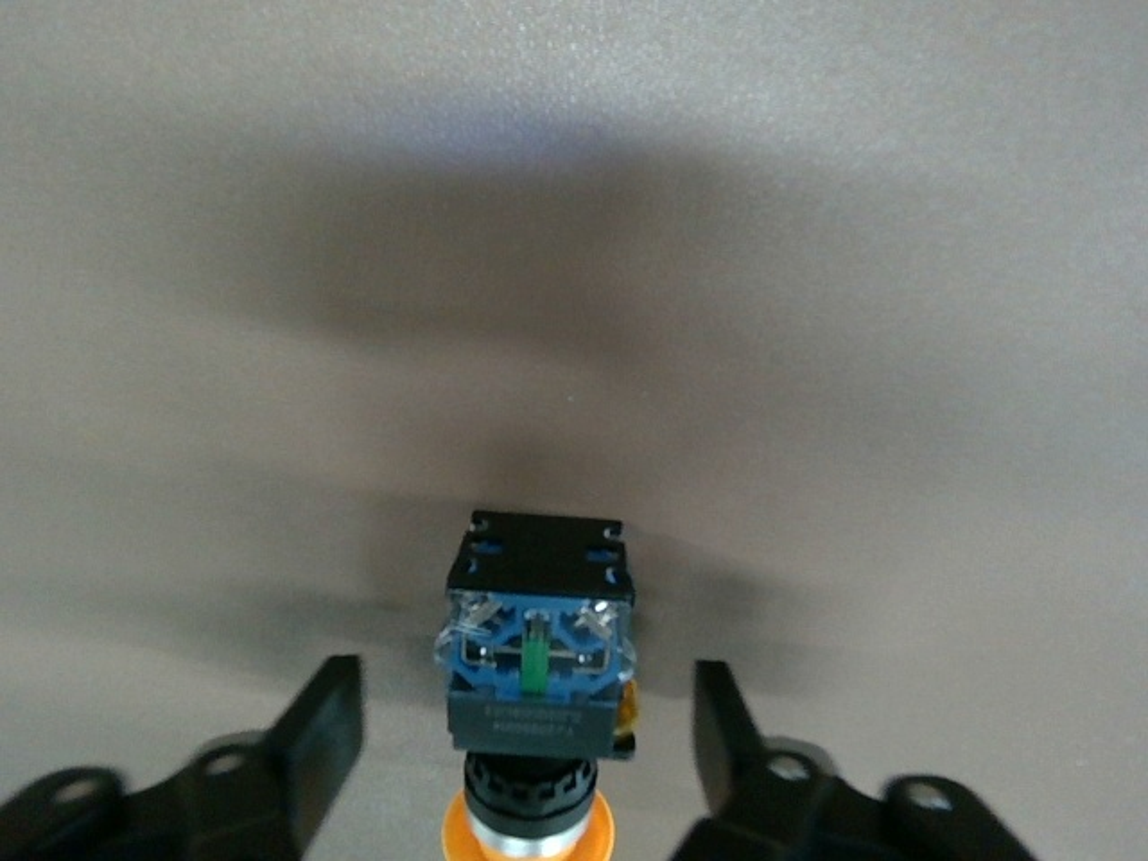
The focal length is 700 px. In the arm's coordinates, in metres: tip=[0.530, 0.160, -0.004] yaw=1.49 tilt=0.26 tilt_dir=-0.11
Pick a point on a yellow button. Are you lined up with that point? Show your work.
Yellow button: pixel (535, 691)
Spot straight below the gripper: (532, 685)
Gap right in the image ~ 0.003 m
Gap up in the image ~ 0.024 m
Image right, in the arm's axes = (cos(yaw), sin(yaw)) = (cos(1.49), sin(1.49)) = (0.081, 0.997)
Image up, in the arm's axes = (-sin(yaw), cos(yaw)) = (-0.997, 0.081)
Move = gap right * image right + gap up * image up = 0.003 * (0.081, 0.997) + 0.024 * (-0.997, 0.081) = (-0.024, 0.005) m
New position = tip + move = (0.530, 0.160) + (-0.024, 0.005) = (0.506, 0.165) m
Distance to move = sqrt((-0.024)**2 + 0.005**2) = 0.025 m
Lined up (within 0.02 m)? 0.025 >= 0.02, so no
